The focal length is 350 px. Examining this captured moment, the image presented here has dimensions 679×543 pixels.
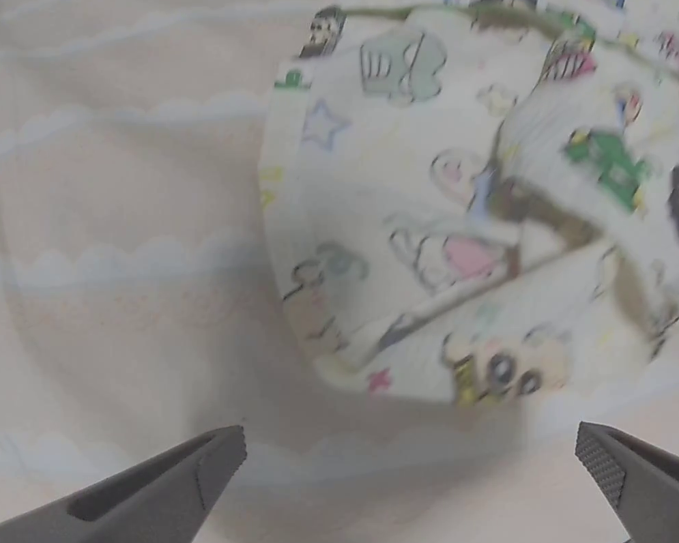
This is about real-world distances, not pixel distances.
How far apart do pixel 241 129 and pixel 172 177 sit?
37 mm

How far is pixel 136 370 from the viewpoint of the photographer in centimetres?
12.3

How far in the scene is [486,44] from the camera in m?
0.161

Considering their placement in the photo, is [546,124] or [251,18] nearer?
[546,124]

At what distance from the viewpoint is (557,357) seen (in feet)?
0.388

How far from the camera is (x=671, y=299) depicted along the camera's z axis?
117 millimetres

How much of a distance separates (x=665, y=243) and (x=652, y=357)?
5.6 centimetres

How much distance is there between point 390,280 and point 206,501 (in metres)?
0.091

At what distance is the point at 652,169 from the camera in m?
0.136

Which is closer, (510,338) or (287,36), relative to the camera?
(510,338)

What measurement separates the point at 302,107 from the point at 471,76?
0.284 feet

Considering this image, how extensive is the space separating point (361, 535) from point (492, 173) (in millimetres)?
151

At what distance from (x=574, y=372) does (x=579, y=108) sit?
0.396 ft

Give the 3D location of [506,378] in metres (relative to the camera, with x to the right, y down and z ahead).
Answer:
(0.060, 0.040, 0.118)

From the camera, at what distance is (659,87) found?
0.155 m

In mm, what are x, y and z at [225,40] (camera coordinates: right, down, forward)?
(-66, -122, 168)

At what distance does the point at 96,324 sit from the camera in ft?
0.421

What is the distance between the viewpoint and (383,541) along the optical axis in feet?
0.345

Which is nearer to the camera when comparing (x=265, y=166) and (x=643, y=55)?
(x=265, y=166)

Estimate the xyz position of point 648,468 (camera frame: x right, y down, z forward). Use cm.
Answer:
(5.9, 4.1, 4.8)

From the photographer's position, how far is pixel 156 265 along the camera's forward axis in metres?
0.134
